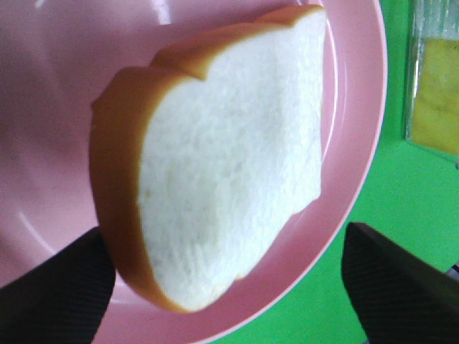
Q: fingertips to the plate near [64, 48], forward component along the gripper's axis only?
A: ~0.030 metres
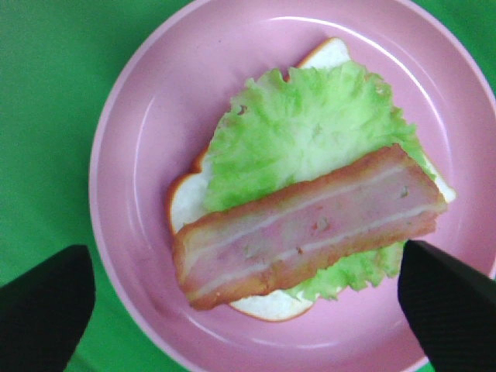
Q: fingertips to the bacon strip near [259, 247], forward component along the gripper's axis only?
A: ~0.057 metres
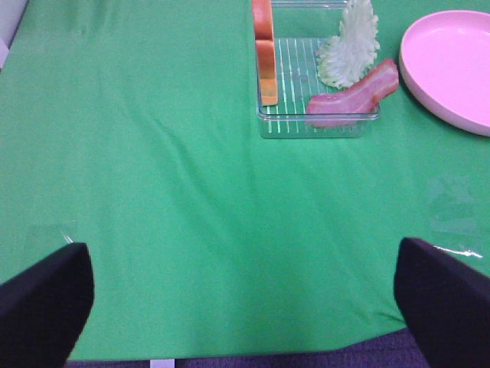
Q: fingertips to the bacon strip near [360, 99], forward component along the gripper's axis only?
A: ~0.337 metres
